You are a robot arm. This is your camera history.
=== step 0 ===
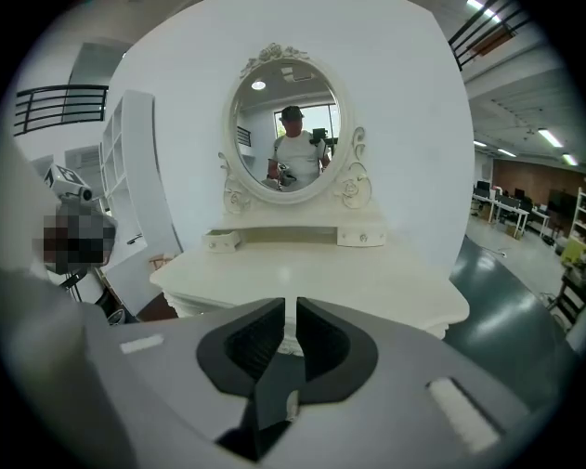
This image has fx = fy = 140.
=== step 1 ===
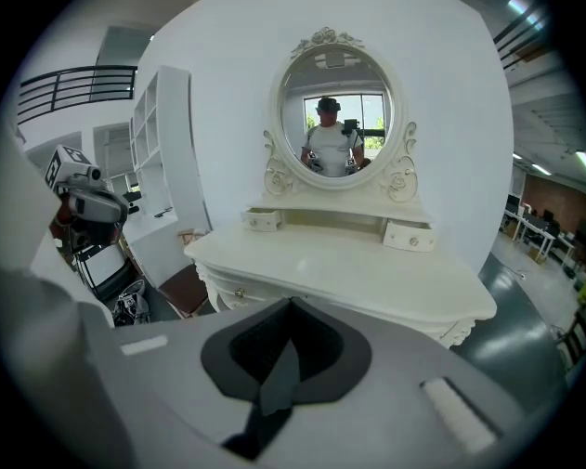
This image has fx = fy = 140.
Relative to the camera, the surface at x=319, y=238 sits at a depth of 20 inches.
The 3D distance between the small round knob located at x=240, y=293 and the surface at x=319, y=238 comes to 13 inches.
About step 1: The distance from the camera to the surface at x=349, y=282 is 12 inches.
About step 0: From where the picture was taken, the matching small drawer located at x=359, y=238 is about 19 inches away.
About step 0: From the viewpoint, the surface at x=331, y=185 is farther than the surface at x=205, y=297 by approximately 8 inches.
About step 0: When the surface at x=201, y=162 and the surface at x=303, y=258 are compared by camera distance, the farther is the surface at x=201, y=162.
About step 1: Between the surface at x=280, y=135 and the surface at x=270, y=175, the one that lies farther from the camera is the surface at x=270, y=175.
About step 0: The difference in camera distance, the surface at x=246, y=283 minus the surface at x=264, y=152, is -8 inches.
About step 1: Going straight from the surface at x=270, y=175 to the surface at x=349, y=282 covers 23 inches.
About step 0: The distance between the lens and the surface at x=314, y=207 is 23 inches.
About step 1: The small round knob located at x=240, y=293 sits 17 inches from the camera.
